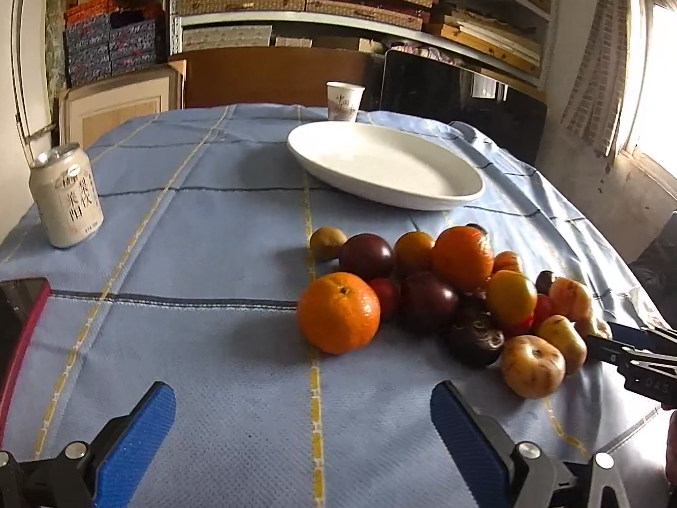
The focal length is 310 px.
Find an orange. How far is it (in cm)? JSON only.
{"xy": [338, 312], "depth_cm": 16.3}
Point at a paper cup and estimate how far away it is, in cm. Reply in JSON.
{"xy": [345, 100], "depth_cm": 49.8}
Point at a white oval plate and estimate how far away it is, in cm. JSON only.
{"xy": [383, 164], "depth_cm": 39.5}
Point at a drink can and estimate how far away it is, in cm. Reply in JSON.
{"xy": [66, 195], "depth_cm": 20.7}
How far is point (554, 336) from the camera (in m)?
0.164
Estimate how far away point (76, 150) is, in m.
0.205
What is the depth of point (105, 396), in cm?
14.9
